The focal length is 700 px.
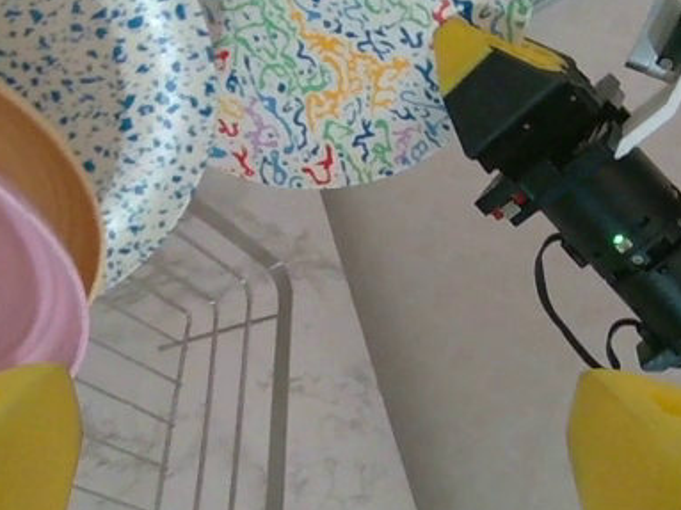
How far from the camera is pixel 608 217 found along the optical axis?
32.7 cm

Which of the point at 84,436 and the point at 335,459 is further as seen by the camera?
the point at 335,459

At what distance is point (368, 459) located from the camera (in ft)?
2.33

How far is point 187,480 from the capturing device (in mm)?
509

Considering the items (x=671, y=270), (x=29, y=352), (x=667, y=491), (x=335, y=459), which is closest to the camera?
(x=667, y=491)

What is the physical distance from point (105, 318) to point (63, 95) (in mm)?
221

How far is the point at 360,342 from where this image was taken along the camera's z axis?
77.9cm

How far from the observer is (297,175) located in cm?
41.6

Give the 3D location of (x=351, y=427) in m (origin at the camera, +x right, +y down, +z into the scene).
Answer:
(0.010, 0.168, 0.707)

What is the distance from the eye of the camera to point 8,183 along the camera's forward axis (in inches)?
8.81

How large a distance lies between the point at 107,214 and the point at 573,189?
0.23 meters

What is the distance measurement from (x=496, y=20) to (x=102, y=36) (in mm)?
193

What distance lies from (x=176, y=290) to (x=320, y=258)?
0.784ft

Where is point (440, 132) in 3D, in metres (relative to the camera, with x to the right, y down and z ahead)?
(0.055, -0.069, 0.386)

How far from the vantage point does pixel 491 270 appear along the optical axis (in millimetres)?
767

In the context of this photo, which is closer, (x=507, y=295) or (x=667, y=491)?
(x=667, y=491)

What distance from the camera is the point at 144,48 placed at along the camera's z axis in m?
0.32

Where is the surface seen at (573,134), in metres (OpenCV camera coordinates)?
(0.111, -0.058, 0.330)

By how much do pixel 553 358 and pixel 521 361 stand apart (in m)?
0.03

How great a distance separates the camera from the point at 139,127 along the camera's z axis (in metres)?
0.34

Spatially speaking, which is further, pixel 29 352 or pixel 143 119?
pixel 143 119

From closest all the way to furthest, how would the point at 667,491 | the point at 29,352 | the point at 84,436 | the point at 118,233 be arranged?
1. the point at 667,491
2. the point at 29,352
3. the point at 118,233
4. the point at 84,436

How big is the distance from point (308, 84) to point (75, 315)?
0.614 ft
